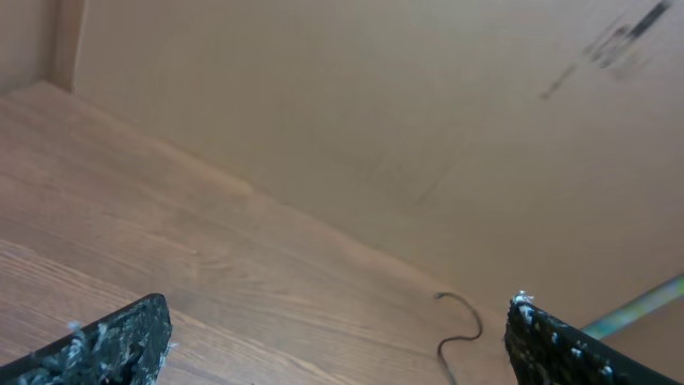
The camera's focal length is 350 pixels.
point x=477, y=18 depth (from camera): 63 centimetres.
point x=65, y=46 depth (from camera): 72 centimetres.
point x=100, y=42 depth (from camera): 70 centimetres.
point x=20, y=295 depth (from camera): 45 centimetres.
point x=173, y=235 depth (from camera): 63 centimetres.
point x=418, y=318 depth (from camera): 81 centimetres.
